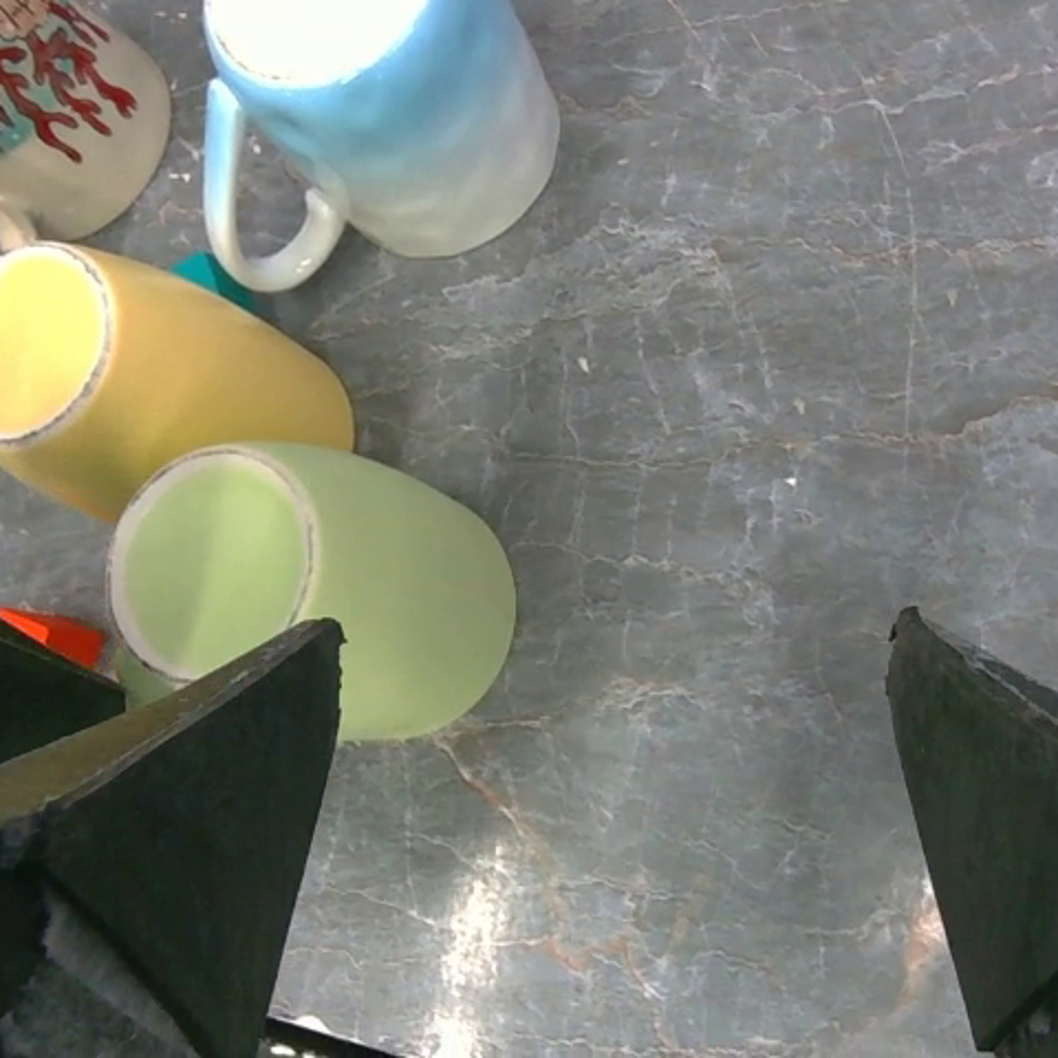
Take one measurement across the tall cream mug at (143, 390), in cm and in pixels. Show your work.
Actual size ≈ 7.0 cm
Edges: (86, 513), (193, 285)
Apparent size = √((193 - 86)² + (513 - 285)²) = 252 px
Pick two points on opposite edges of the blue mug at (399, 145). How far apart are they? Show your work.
Actual size ≈ 11.1 cm
Edges: (206, 145), (556, 145)
Apparent size = 556 - 206 = 350 px
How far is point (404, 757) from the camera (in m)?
0.306
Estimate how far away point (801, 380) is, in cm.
30.1
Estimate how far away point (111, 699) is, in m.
0.252
